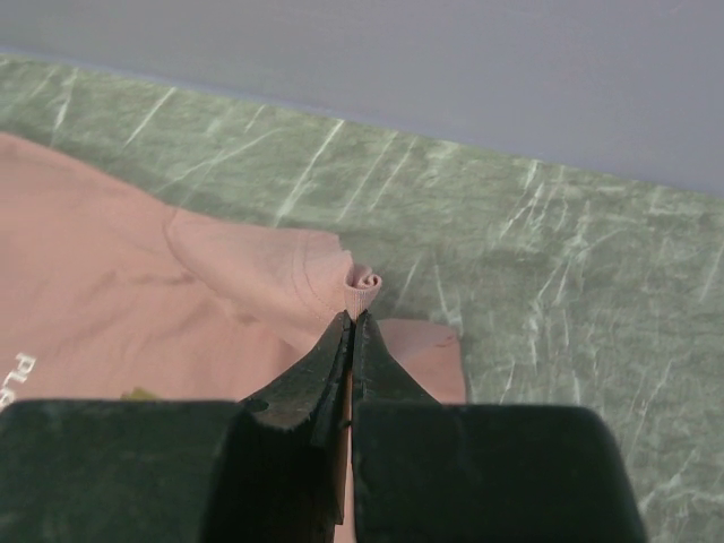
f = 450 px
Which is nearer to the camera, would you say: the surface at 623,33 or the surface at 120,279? surface at 623,33
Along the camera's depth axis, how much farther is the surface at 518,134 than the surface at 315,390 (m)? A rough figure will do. 0.25
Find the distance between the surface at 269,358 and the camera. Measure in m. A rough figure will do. 0.32
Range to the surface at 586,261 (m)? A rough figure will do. 0.34
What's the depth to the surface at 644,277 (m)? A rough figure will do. 0.33
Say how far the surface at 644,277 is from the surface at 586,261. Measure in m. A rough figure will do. 0.04
